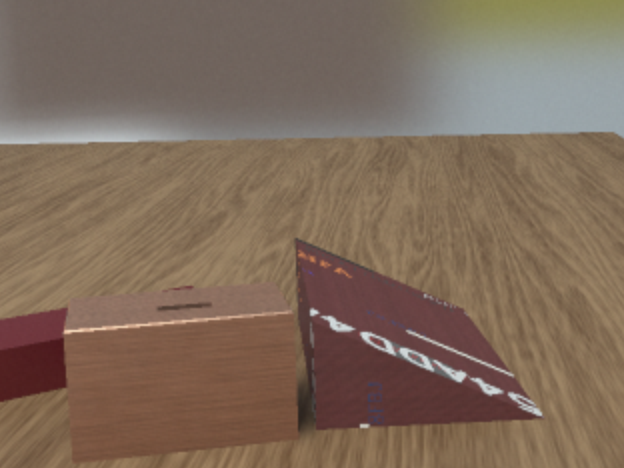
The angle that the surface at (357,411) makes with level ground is 90 deg.
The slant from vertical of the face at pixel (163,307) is 89 deg.
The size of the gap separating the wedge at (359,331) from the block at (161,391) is 6 mm.
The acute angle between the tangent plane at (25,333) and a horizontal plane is 0 deg.
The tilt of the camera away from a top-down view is 77 deg.
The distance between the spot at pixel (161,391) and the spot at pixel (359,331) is 62 mm.
